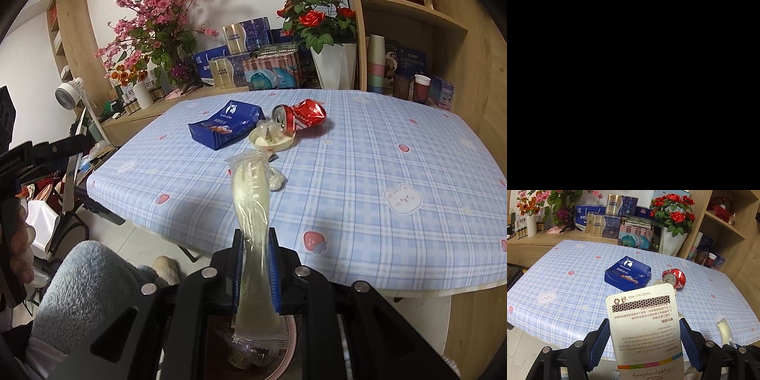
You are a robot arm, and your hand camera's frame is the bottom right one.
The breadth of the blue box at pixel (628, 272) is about 152mm.
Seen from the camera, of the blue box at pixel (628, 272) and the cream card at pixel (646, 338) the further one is the blue box.
